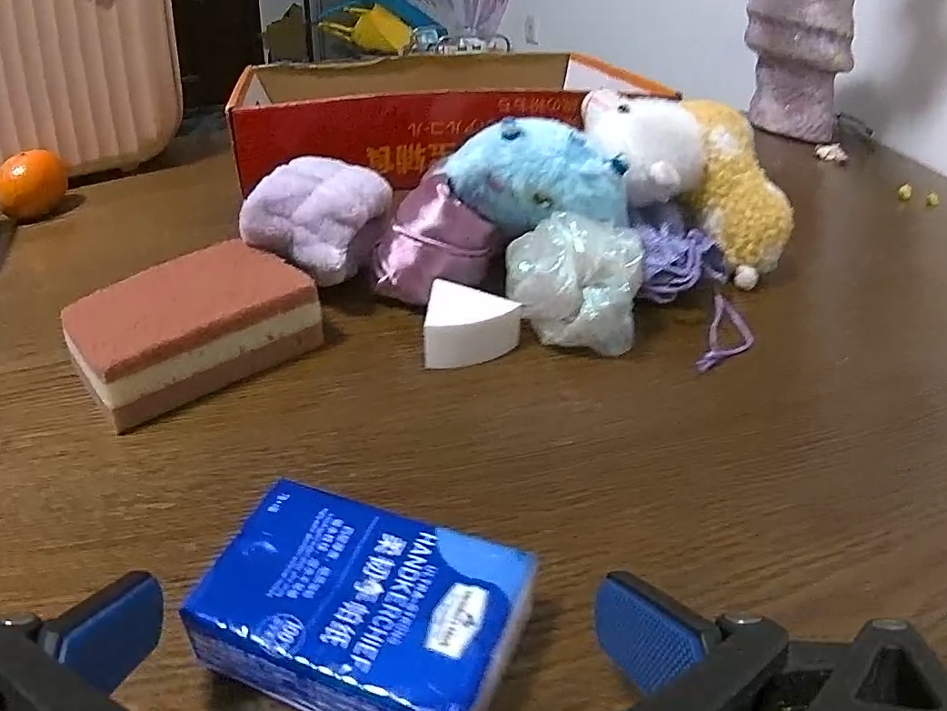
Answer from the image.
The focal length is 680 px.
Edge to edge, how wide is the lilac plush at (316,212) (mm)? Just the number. 59
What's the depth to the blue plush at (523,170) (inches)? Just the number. 10.7
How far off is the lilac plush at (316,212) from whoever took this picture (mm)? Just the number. 290
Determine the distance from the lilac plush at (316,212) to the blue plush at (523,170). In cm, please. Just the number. 9.2
